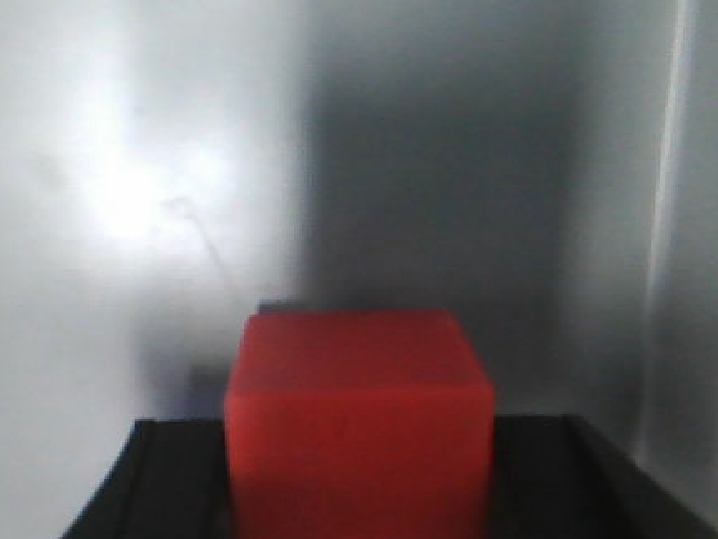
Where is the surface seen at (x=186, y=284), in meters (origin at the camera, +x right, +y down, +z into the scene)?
(-0.030, 0.003, 0.144)

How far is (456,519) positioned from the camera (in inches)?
4.48

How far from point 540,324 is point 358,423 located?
0.163 ft

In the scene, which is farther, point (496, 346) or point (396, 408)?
point (496, 346)

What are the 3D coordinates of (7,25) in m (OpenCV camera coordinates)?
(-0.056, -0.039, 0.131)

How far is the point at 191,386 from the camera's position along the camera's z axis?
14.9 cm

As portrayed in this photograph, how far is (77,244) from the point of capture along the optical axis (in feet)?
0.464

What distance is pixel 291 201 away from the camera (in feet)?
0.460

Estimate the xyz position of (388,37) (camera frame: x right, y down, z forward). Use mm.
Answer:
(5, -38, 133)

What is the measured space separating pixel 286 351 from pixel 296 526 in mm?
26

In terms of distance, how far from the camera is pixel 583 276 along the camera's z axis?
5.70 inches

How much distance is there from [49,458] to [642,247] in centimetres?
11.2

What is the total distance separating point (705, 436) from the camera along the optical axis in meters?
0.152

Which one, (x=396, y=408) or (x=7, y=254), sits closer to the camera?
(x=396, y=408)

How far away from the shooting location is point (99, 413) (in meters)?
0.150

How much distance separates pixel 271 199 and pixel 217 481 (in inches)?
2.08

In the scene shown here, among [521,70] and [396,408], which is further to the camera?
[521,70]

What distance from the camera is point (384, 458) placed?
0.112 meters

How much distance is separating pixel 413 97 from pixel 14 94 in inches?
2.56

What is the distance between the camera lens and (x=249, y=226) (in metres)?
0.141

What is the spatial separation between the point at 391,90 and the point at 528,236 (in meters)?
0.034
